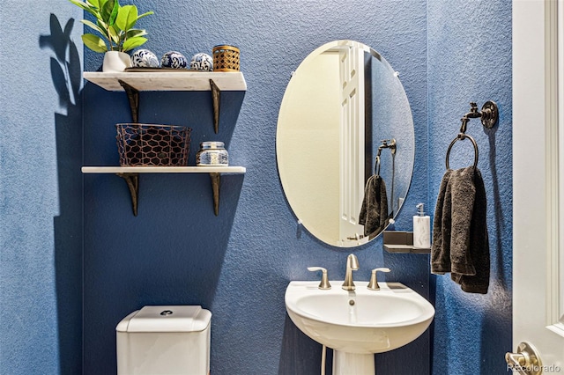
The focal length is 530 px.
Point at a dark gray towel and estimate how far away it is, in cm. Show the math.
Location: (462, 231)
Edge pixels: (459, 169), (464, 290)
Apparent size = √((464 − 459)² + (290 − 169)²) = 121 px
True size ≈ 40.0 cm
Depth = focal length × true size / apparent size = 530 × 40.0 / 121 = 175.2 cm
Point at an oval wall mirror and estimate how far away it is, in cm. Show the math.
Location: (345, 143)
Edge pixels: (345, 40), (346, 246)
Apparent size = √((346 − 345)² + (246 − 40)²) = 206 px
True size ≈ 92.4 cm
Depth = focal length × true size / apparent size = 530 × 92.4 / 206 = 237.7 cm
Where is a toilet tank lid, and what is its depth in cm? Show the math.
Location: (166, 319)
Edge pixels: (119, 322), (211, 317)
Apparent size = √((211 − 119)² + (322 − 317)²) = 92 px
True size ≈ 37.6 cm
Depth = focal length × true size / apparent size = 530 × 37.6 / 92 = 216.6 cm
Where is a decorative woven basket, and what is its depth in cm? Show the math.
Location: (152, 144)
Edge pixels: (117, 143), (189, 146)
Apparent size = √((189 − 117)² + (146 − 143)²) = 72 px
True size ≈ 30.4 cm
Depth = focal length × true size / apparent size = 530 × 30.4 / 72 = 223.8 cm
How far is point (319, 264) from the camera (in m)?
2.364
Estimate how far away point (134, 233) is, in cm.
235.8
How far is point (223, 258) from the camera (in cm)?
235.9
